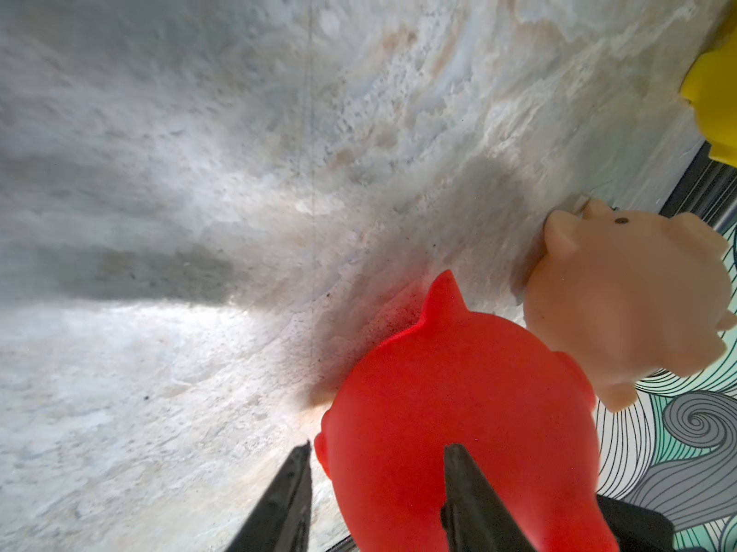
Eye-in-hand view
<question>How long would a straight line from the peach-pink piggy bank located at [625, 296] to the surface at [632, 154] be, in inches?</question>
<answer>5.2</answer>
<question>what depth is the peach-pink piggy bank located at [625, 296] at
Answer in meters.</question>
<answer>0.176</answer>
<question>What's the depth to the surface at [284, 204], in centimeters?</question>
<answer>9.5</answer>
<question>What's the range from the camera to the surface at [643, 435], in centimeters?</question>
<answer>65.5</answer>
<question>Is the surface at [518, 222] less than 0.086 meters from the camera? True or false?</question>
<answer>False</answer>
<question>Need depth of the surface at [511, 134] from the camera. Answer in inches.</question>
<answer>5.5</answer>
